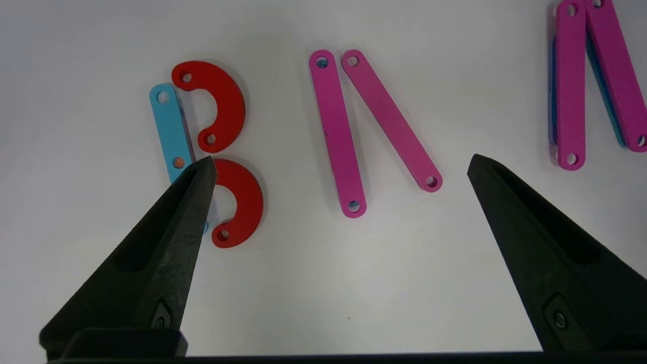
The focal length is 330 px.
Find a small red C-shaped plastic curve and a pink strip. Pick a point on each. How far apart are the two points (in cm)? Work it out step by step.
Small red C-shaped plastic curve: pixel (230, 234), depth ~ 26.1 cm
Pink strip: pixel (380, 104), depth ~ 25.4 cm
Offset in the image plane ~ 15.7 cm
Depth offset = 26.1 - 25.4 = 0.7 cm
Distance = sqrt(offset in the image plane**2 + depth offset**2) = sqrt(15.7**2 + 0.7**2) = 15.7 cm
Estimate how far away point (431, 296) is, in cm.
27.2
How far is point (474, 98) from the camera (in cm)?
26.0
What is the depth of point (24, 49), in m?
0.259
